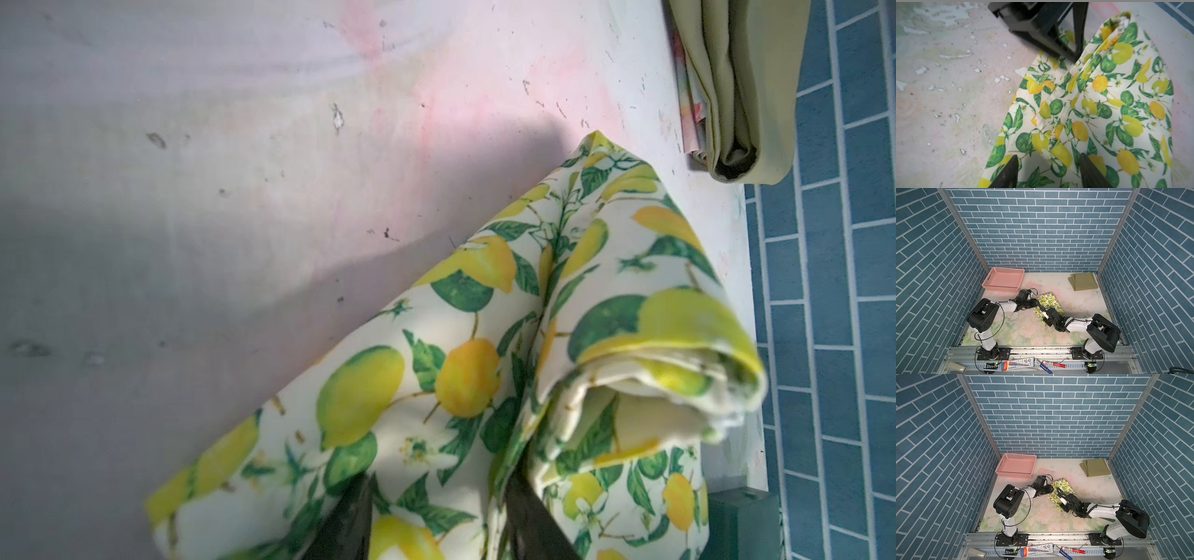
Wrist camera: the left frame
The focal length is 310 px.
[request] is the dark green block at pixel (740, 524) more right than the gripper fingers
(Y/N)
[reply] Y
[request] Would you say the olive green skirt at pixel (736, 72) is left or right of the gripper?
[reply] right
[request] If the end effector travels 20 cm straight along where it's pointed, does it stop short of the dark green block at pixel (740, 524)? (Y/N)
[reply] N
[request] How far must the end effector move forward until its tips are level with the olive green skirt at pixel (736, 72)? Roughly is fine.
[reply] about 27 cm
